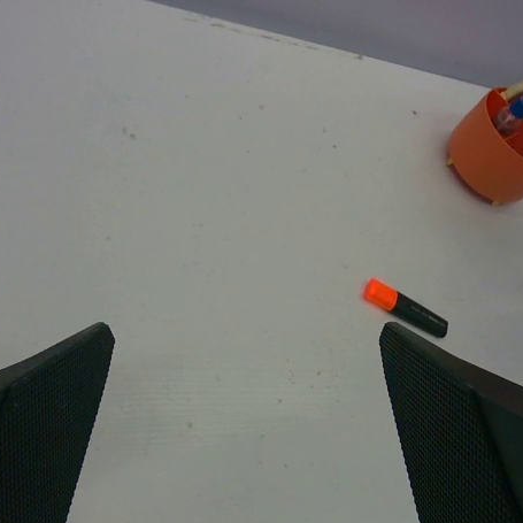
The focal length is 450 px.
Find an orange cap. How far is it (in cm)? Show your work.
Position in the image: (377, 292)
Edges: (365, 287), (395, 302)
Apparent span = √((395 - 365)² + (302 - 287)²) = 34 px
Actual span ≈ 3.7 cm
Depth = focal length × actual span / apparent span = 450 × 3.7 / 34 = 49.0 cm
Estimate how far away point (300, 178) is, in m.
0.546
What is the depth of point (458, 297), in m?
0.549
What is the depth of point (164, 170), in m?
0.483
